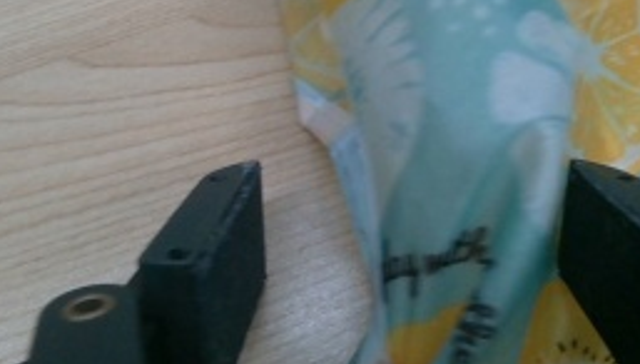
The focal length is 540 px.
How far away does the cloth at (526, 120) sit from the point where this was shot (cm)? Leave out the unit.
7.6
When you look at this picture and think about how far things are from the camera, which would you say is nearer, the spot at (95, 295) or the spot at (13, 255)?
spot at (95, 295)
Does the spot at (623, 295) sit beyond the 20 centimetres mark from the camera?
no
